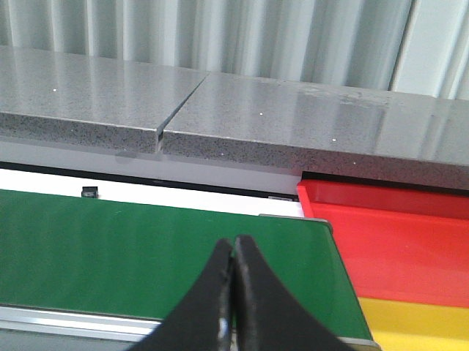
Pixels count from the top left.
How far does the arm still need to advance before the fingertips are even with the red tray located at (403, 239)?
13.0 in
Must the end effector translate rightward to align with the red tray?
Yes
